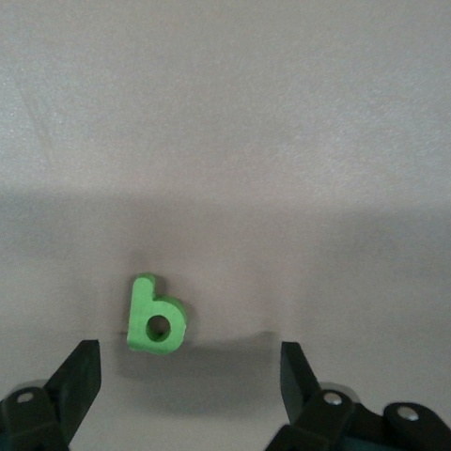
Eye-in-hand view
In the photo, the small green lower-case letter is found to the left of the gripper.
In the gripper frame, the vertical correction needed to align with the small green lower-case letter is 3.2 centimeters up.
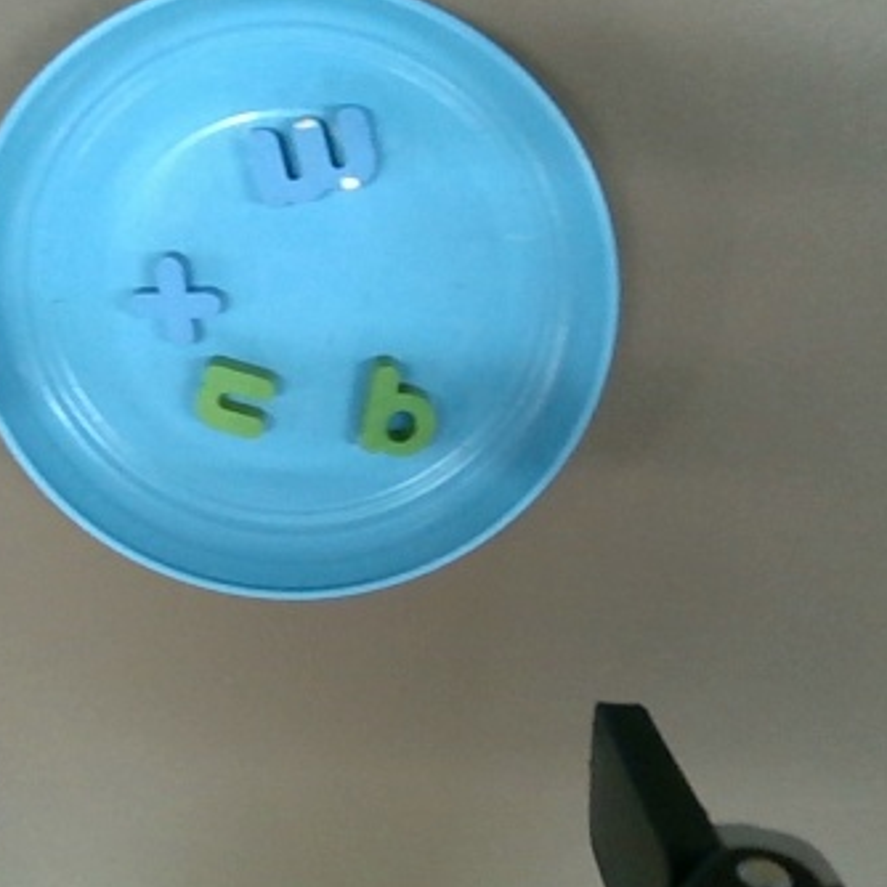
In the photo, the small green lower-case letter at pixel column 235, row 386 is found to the left of the gripper.
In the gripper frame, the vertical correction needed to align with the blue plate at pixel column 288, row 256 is 8.4 centimeters up.
